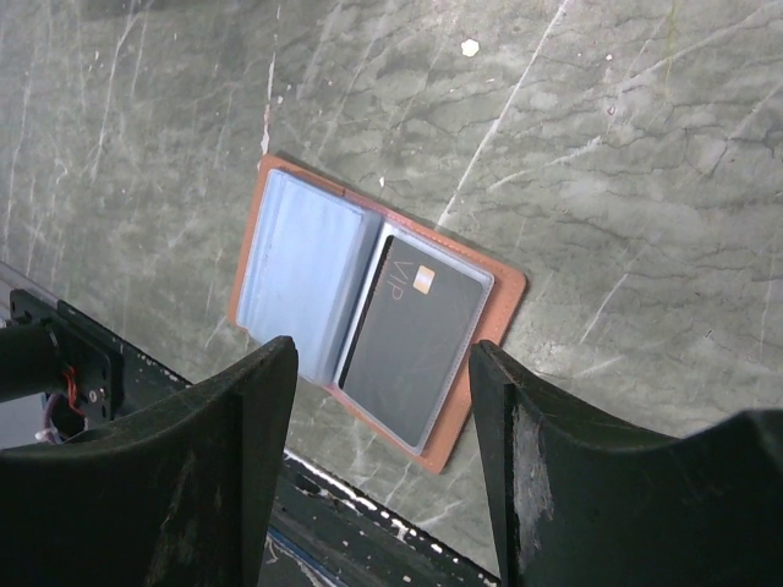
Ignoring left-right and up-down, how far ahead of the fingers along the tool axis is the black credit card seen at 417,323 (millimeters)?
44 millimeters.
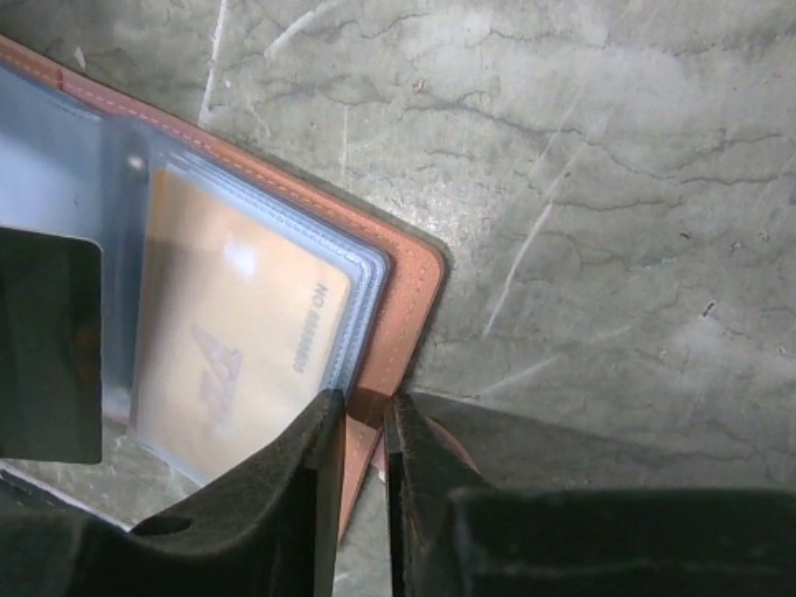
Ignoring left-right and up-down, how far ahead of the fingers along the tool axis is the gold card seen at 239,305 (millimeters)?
18 millimeters.
